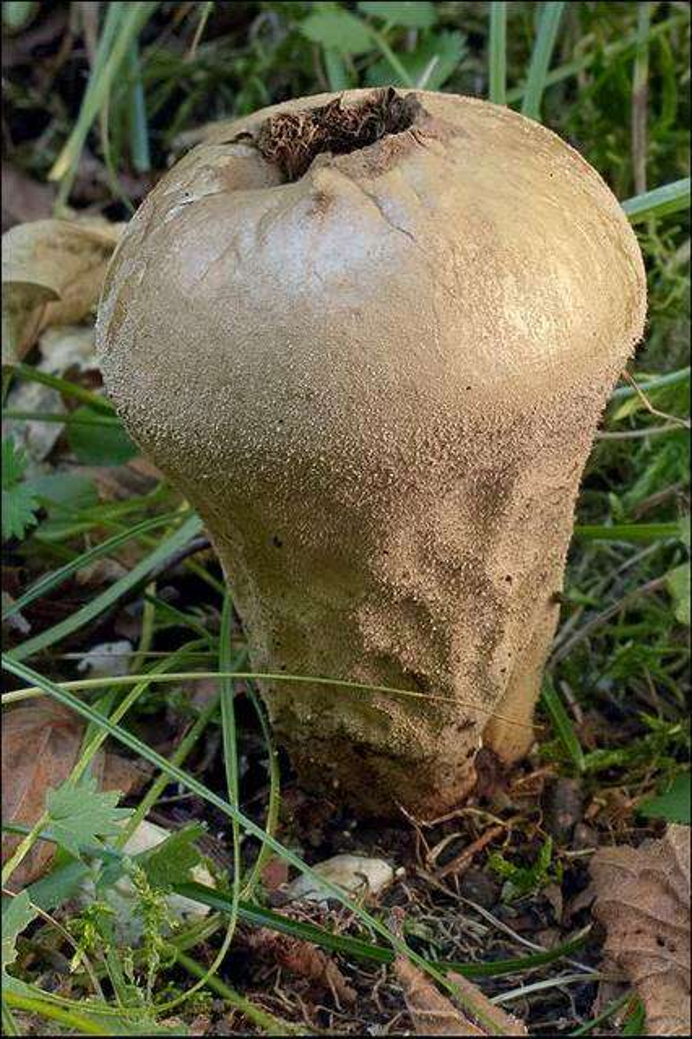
1. Figure out whether the small stone near (345, 879) or the mushroom cap near (366, 286) is nearer the camera.
The mushroom cap
2. Give an estimate of the overall length of the puffball mushroom near (380, 411). I need it in mm.
Around 96 mm
3. How long is the mushroom cap near (366, 286) physically in mm?
Around 70 mm
4. How broad is the puffball mushroom near (380, 411) in mm?
Around 64 mm
5. depth of the puffball mushroom near (380, 411)
I need it in mm.
Around 261 mm
